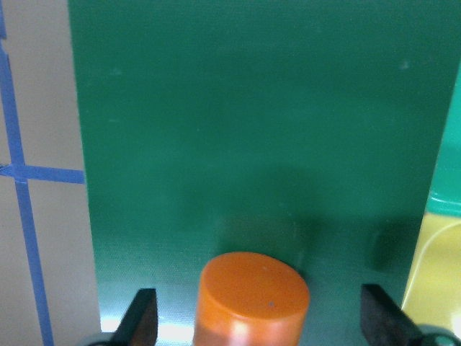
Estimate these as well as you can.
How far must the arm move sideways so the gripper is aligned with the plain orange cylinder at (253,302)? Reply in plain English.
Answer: To be in line with the plain orange cylinder at (253,302), the fingertips should slide 0.003 m to the left.
